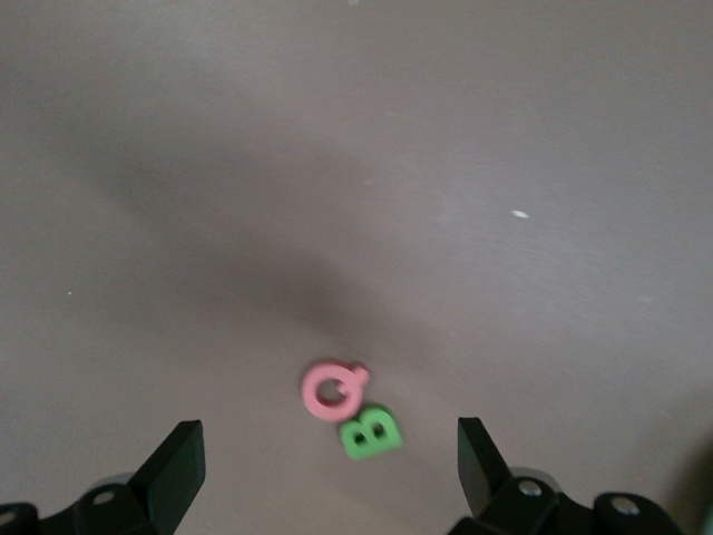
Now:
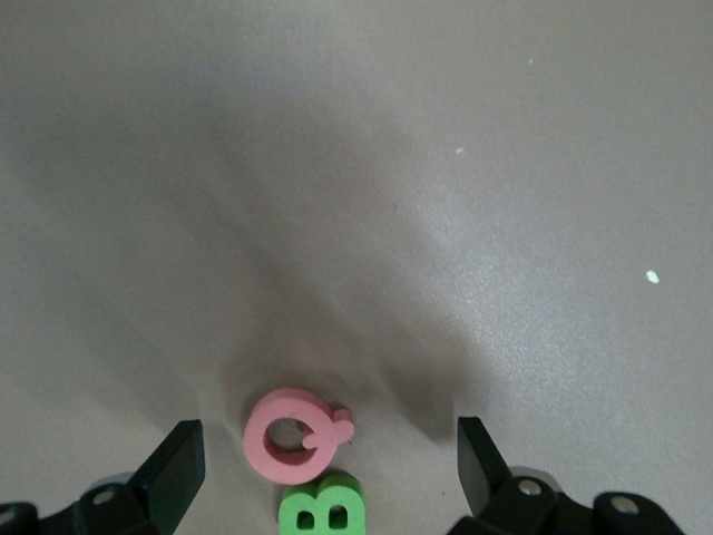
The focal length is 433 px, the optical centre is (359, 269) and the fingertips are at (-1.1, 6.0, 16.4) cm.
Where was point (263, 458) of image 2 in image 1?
[317, 407]
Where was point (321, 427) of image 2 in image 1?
[349, 380]
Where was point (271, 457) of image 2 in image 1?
[322, 406]
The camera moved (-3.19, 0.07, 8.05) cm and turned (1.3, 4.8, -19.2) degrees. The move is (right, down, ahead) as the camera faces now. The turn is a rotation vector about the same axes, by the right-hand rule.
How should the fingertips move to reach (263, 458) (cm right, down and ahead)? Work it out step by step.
Same point in image 1: (317, 407)
Lens distortion: small
Without the rotation = (317, 407) rotated by (-1.3, -4.8, 19.2) degrees = (234, 392)
Shift in y = 392 - 458 = -66 px
Pixels from centre = 392 - 269 = 123 px
Depth = (focal length * move down - pixels from centre * move ahead) / shift = (433 * 0.07 - 123 * 8.05) / (-66) = (30.31 - 990.15) / (-66) = -959.84 / (-66) = 14.5 cm
Right of the camera = (x - centre x) * depth / focal length = (263 - 359) * 14.5 / 433 = -3.2 cm
Down from the camera = (y - centre y) * depth / focal length = (458 - 269) * 14.5 / 433 = 6.3 cm
From the fingertips = (right, down, depth) - fingertips = (-3.2, 6.3, 14.5) - (-1.1, 6.0, 16.4) = (-2.1, 0.3, -1.9) cm
Between the fingers? maybe
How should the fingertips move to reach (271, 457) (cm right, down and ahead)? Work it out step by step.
Same point in image 1: (322, 406)
Lens distortion: small
Without the rotation = (322, 406) rotated by (-1.3, -4.8, 19.2) degrees = (240, 392)
Shift in y = 392 - 457 = -65 px
Pixels from centre = 392 - 269 = 123 px
Depth = (focal length * move down - pixels from centre * move ahead) / shift = (433 * 0.07 - 123 * 8.05) / (-65) = (30.31 - 990.15) / (-65) = -959.84 / (-65) = 14.8 cm
Right of the camera = (x - centre x) * depth / focal length = (271 - 359) * 14.8 / 433 = -3.0 cm
Down from the camera = (y - centre y) * depth / focal length = (457 - 269) * 14.8 / 433 = 6.4 cm
From the fingertips = (right, down, depth) - fingertips = (-3.0, 6.4, 14.8) - (-1.1, 6.0, 16.4) = (-1.9, 0.4, -1.6) cm
Between the fingers? yes
